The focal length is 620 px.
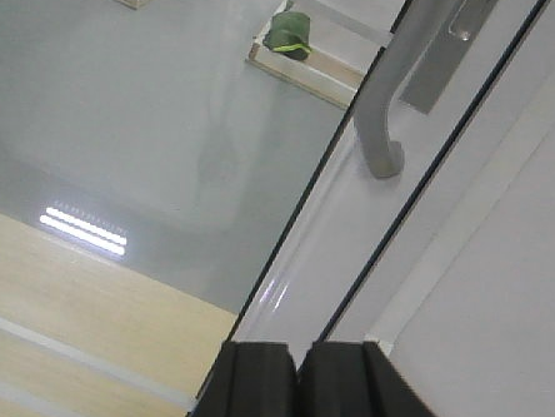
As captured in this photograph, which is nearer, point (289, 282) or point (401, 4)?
point (401, 4)

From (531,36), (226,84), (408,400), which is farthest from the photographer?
(226,84)

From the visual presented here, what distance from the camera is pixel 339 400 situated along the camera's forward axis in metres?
0.094

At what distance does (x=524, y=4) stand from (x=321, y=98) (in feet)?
0.557

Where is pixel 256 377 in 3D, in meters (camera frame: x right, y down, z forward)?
(-0.003, 0.027, 0.099)

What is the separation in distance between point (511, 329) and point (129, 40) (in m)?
0.391

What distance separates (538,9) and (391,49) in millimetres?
124

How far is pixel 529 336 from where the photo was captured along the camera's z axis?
0.467 meters

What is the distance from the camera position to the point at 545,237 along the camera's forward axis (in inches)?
21.27

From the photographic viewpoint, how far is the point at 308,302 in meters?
0.614

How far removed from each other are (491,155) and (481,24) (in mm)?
112

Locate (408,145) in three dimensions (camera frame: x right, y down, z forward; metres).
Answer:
(0.110, -0.053, 0.522)

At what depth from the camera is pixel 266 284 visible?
61.2cm

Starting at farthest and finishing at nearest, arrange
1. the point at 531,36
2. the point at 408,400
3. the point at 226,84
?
the point at 226,84 > the point at 531,36 > the point at 408,400

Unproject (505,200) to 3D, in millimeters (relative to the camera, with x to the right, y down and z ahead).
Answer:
(200, -7, 541)

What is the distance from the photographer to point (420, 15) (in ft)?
1.374

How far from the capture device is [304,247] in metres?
0.582

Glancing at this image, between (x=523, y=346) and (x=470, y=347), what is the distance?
0.148 meters

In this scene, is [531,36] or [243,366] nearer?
[243,366]

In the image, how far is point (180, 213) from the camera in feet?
1.996

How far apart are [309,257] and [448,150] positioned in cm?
16.2

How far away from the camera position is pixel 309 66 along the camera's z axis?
0.511 m

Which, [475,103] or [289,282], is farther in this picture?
[289,282]
